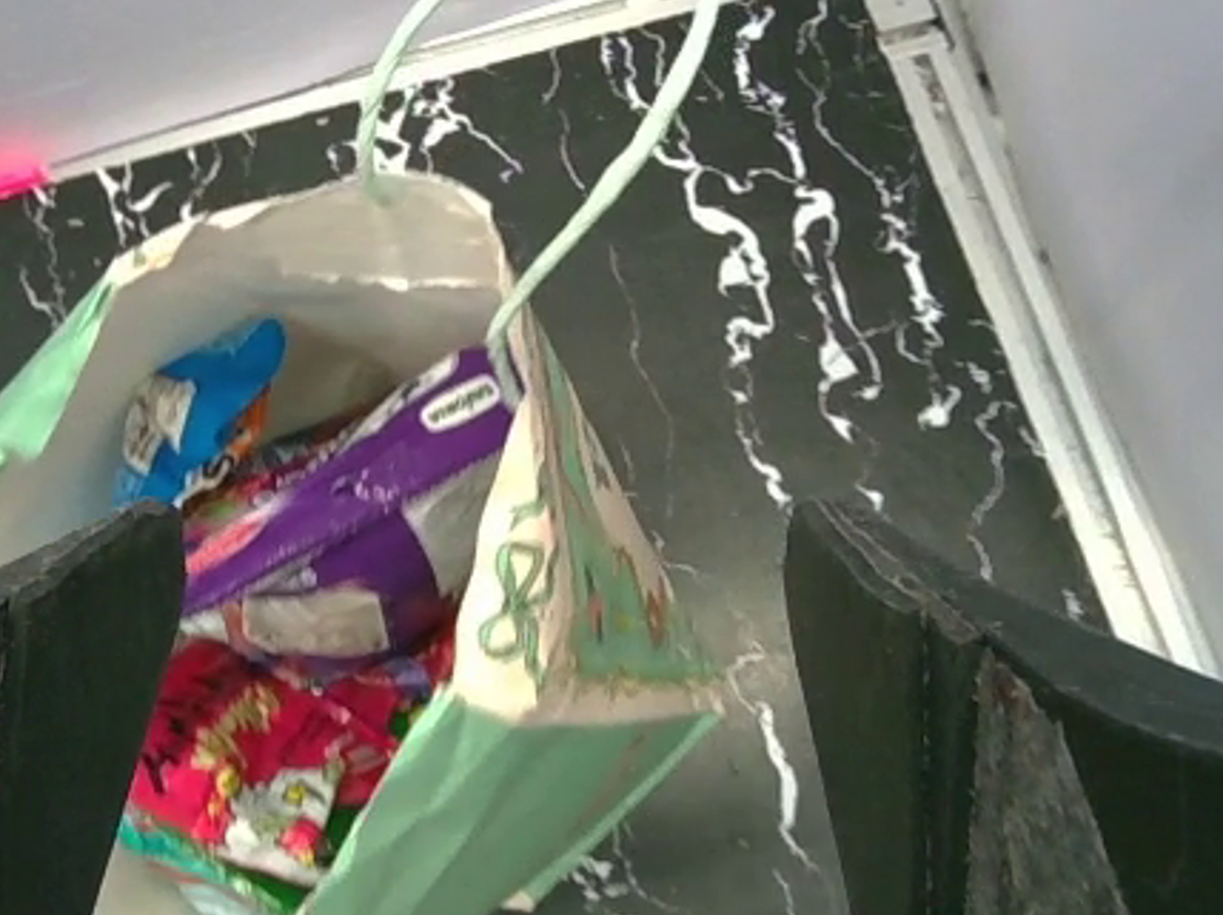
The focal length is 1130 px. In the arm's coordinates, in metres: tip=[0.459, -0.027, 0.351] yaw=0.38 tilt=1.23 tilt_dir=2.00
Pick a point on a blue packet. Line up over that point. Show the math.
Blue packet: pixel (198, 409)
Spot straight below the gripper: (561, 624)
Error right in the image ≈ -0.115 m
Error up in the image ≈ 0.075 m
Image right, in the arm's axes = (cos(yaw), sin(yaw)) = (cos(0.38), sin(0.38)) = (0.929, 0.371)
Image up, in the arm's axes = (-sin(yaw), cos(yaw)) = (-0.371, 0.929)
Move = error right × image right + error up × image up = -0.115 × (0.929, 0.371) + 0.075 × (-0.371, 0.929) = (-0.135, 0.027) m
Target = tip + move = (0.459, -0.027) + (-0.135, 0.027) = (0.324, 0.000) m
Length of the move = √((-0.135)² + 0.027²) = 0.138 m
Lined up before moving (within 0.02 m)? 0.138 ≥ 0.02, so no
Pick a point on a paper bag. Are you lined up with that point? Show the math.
Paper bag: pixel (580, 696)
Spot straight below the gripper: (561, 624)
Error right in the image ≈ 0.001 m
Error up in the image ≈ -0.013 m
Image right, in the arm's axes = (cos(yaw), sin(yaw)) = (cos(0.38), sin(0.38)) = (0.929, 0.371)
Image up, in the arm's axes = (-sin(yaw), cos(yaw)) = (-0.371, 0.929)
Move = error right × image right + error up × image up = 0.001 × (0.929, 0.371) + (-0.013) × (-0.371, 0.929) = (0.006, -0.012) m
Target = tip + move = (0.459, -0.027) + (0.006, -0.012) = (0.465, -0.039) m
Length of the move = √(0.006² + (-0.012)²) = 0.013 m
Lined up (within 0.02 m)? 0.013 < 0.02, so yes
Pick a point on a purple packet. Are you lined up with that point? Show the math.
Purple packet: pixel (337, 574)
Spot straight below the gripper: (561, 624)
Error right in the image ≈ -0.065 m
Error up in the image ≈ 0.021 m
Image right, in the arm's axes = (cos(yaw), sin(yaw)) = (cos(0.38), sin(0.38)) = (0.929, 0.371)
Image up, in the arm's axes = (-sin(yaw), cos(yaw)) = (-0.371, 0.929)
Move = error right × image right + error up × image up = -0.065 × (0.929, 0.371) + 0.021 × (-0.371, 0.929) = (-0.068, -0.005) m
Target = tip + move = (0.459, -0.027) + (-0.068, -0.005) = (0.391, -0.032) m
Length of the move = √((-0.068)² + (-0.005)²) = 0.068 m
Lined up (within 0.02 m)? 0.068 ≥ 0.02, so no
